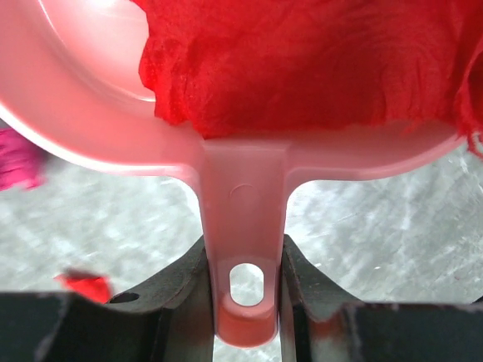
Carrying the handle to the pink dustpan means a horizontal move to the left in the frame.
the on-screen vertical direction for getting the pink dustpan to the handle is down
